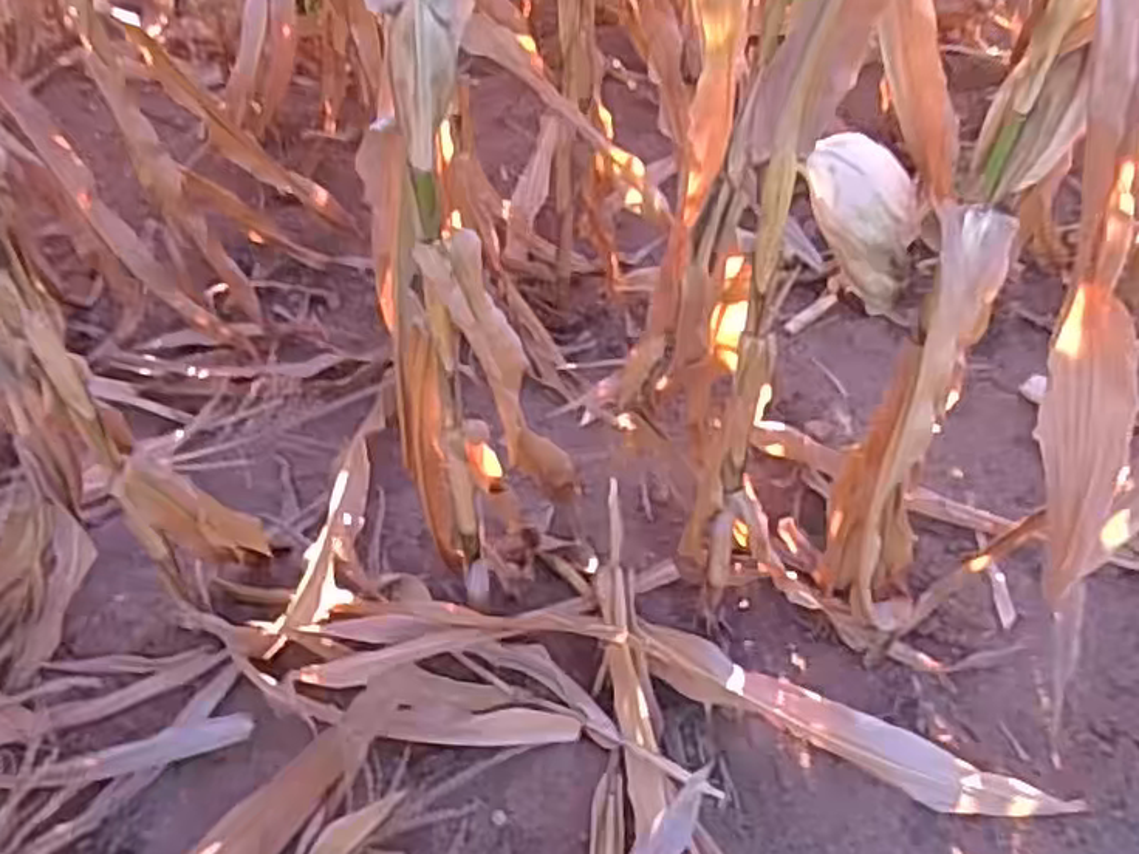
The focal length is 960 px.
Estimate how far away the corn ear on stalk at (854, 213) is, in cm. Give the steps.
Endpoints: (816, 140), (890, 315)
Physical size ~ 17.9 cm
Size in pixels = sqrt((890 - 816)**2 + (315 - 140)**2) = 190 px
Depth = focal length * physical size / size in pixels = 960 * 17.9 / 190 = 90.4 cm
